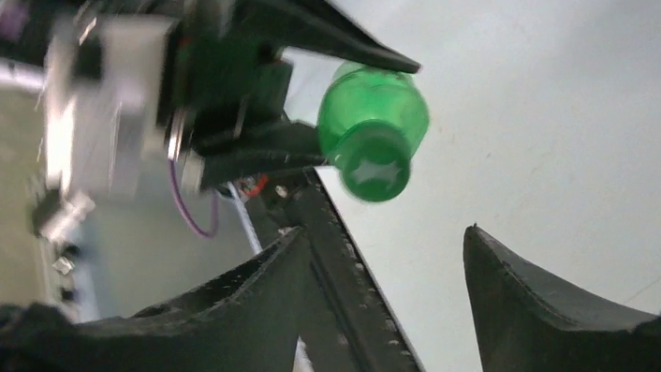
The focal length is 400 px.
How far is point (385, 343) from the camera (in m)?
0.453
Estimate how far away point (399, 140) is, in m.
0.163
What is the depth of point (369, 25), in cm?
56.0
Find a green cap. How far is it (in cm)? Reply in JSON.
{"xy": [371, 154], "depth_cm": 16.0}
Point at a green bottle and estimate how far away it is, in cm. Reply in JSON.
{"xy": [374, 119], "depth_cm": 17.4}
